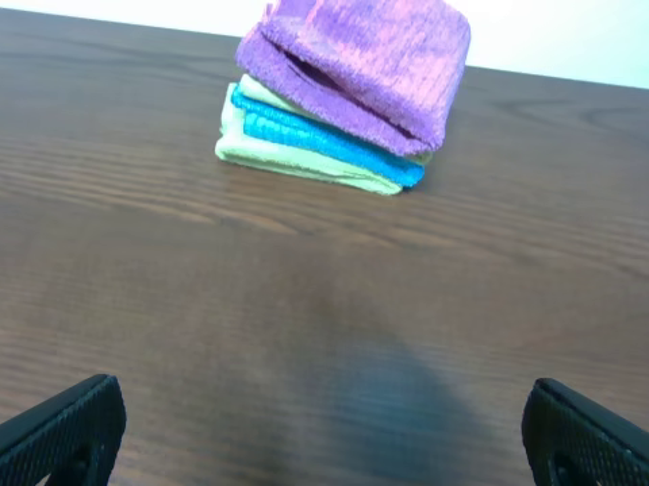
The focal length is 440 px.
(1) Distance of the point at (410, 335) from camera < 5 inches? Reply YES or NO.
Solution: NO
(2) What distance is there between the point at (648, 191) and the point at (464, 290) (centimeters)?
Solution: 24.0 centimeters
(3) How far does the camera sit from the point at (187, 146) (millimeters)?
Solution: 388 millimeters
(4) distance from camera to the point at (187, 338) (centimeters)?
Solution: 25.4 centimeters
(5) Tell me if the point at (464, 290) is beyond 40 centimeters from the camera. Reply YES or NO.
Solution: NO
